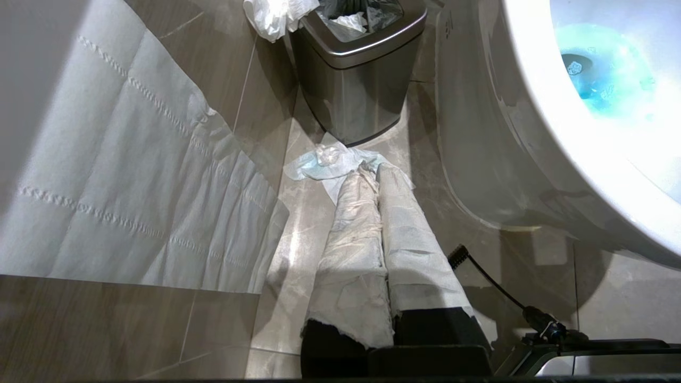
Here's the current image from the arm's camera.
Next, the distance between the surface at <155, 51> and the surface at <28, 92>. Use cm. 5.9 cm.
What's the distance to the surface at <151, 183> from the camera position? Use cm. 15.7 cm.
If I drew a straight line from the surface at <470, 40> to the surface at <625, 139>, how long would it be? Use cm. 28.8 cm.
